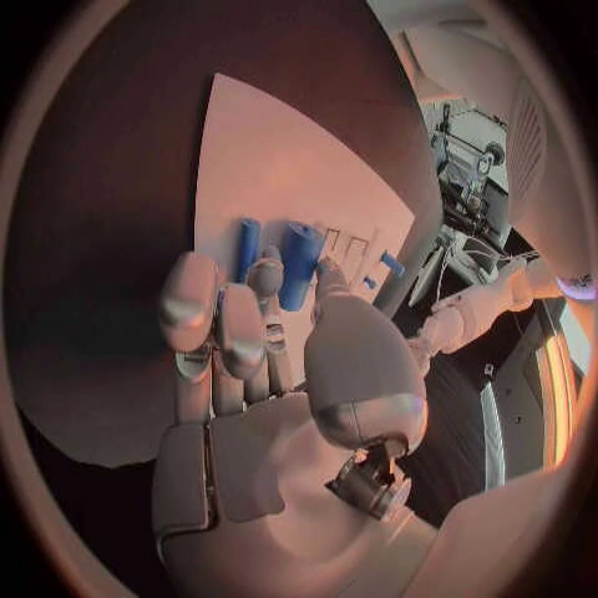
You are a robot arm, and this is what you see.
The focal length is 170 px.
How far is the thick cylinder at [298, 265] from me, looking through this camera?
131 millimeters from the camera.
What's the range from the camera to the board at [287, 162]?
It's about 110 millimeters away.
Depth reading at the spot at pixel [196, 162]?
It's roughly 79 millimeters from the lens.
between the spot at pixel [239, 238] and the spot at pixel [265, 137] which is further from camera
Probably the spot at pixel [239, 238].
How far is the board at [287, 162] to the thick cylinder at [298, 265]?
They're about 65 millimeters apart.
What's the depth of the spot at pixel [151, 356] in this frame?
Looks like 120 millimeters.
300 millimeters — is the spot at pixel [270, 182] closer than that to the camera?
Yes
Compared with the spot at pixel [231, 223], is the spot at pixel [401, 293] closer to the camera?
No
